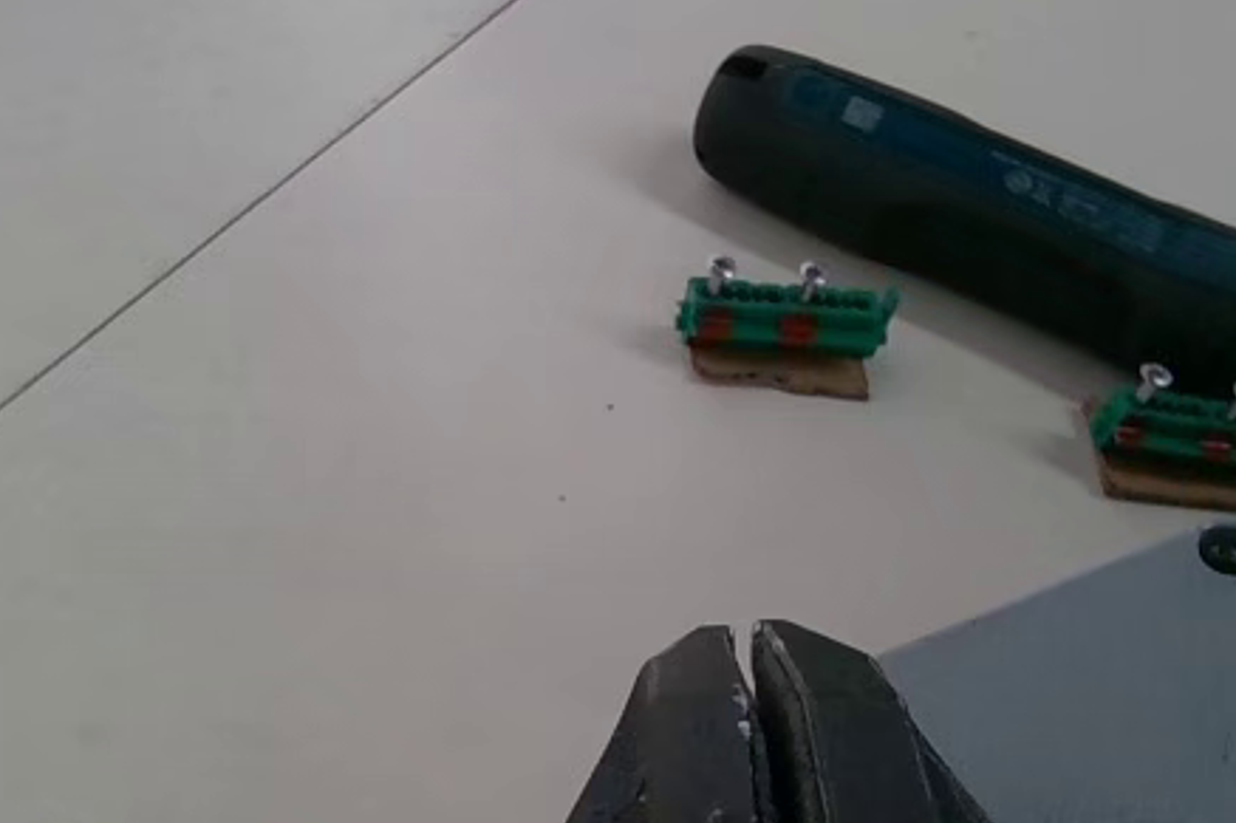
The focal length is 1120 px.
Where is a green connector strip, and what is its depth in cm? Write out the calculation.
Location: (759, 318)
Endpoints: (680, 312), (886, 324)
Apparent size = sqrt((886 - 680)**2 + (324 - 312)**2) = 206 px
True size ~ 4.4 cm
Distance from the camera = focal length * true size / apparent size = 1120 * 4.4 / 206 = 23.9 cm
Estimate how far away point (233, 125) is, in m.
0.28
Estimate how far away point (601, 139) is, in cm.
28.1
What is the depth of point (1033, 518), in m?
0.23
